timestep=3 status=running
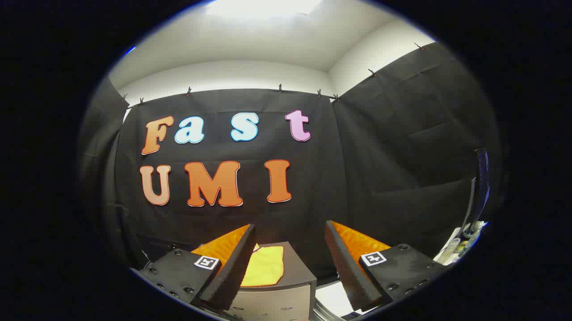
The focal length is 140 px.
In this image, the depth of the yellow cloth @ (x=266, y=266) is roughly 34.0 centimetres.
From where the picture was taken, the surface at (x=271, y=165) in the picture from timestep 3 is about 92.6 centimetres away.
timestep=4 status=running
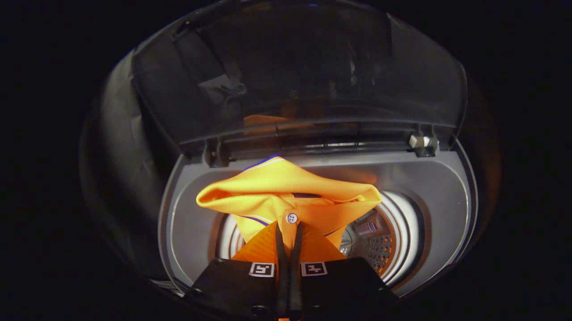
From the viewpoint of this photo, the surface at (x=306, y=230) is 11.3 centimetres away.
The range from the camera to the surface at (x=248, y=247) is 8.8 centimetres.
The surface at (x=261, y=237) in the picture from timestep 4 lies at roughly 10.5 centimetres from the camera.
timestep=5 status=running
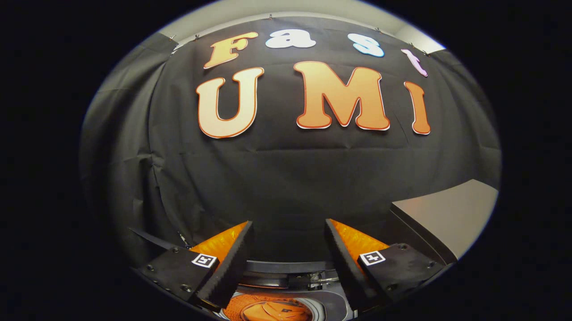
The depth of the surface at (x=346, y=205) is 52.6 centimetres.
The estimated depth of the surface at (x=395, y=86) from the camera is 41.6 centimetres.
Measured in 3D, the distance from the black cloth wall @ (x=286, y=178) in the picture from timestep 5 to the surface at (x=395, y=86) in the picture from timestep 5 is 67.8 centimetres.
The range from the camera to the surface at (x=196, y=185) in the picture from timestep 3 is 73.7 centimetres.
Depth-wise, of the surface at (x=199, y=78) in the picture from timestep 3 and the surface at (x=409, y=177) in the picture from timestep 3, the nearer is the surface at (x=409, y=177) in the picture from timestep 3.
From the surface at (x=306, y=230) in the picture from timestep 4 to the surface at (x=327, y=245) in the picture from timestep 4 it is 2.7 centimetres.
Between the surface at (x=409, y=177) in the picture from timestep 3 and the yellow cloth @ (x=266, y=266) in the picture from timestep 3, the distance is 86.1 centimetres.
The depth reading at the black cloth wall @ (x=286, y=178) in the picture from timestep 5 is 52.2 centimetres.
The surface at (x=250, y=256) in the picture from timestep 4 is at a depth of 7.8 centimetres.
